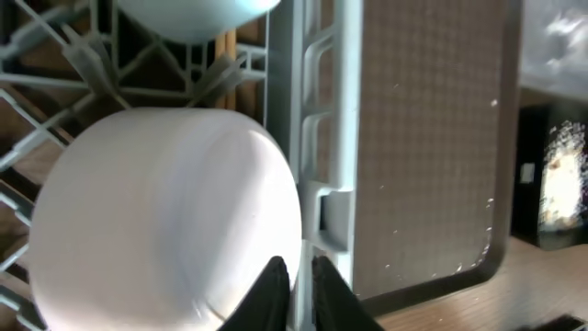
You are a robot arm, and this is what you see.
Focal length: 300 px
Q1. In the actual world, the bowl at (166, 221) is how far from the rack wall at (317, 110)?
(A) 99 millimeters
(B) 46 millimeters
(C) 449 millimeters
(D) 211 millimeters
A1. (A)

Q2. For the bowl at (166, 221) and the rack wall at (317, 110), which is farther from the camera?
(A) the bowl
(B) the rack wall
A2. (B)

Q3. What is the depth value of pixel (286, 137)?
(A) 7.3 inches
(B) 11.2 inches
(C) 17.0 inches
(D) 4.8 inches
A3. (A)

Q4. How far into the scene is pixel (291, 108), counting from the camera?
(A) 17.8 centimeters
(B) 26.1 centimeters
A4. (A)

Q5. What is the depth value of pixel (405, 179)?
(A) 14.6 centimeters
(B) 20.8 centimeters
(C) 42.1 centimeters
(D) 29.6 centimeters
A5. (D)

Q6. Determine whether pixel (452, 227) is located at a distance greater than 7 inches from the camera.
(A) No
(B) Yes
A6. (B)

